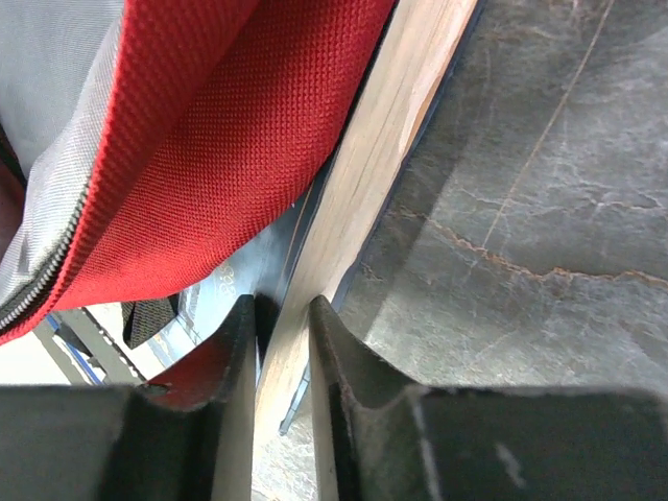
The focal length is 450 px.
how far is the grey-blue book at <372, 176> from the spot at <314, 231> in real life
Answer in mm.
21 millimetres
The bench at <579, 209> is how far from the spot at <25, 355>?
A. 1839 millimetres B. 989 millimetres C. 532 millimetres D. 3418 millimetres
C
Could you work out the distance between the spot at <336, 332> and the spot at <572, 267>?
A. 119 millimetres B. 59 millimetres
B
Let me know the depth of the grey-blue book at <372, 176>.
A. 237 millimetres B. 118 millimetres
B
